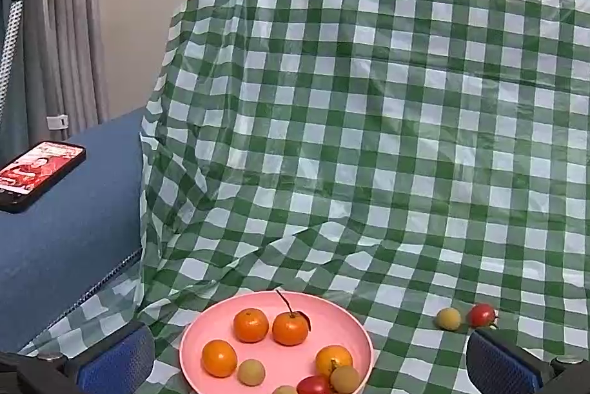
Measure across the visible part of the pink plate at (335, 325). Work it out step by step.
Physical size ≈ 19.6 cm
Opposite edges: (179, 354), (371, 361)
Size in pixels = sqrt((371 - 179)^2 + (361 - 354)^2) = 192 px
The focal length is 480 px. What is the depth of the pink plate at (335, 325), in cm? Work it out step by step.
Distance from the camera = focal length * physical size / size in pixels = 480 * 19.6 / 192 = 49.0 cm
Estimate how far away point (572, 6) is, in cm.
65.6
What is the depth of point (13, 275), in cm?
40.9
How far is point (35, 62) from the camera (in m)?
0.855
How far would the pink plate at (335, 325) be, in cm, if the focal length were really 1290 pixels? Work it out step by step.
Distance from the camera = focal length * physical size / size in pixels = 1290 * 19.6 / 192 = 131.7 cm
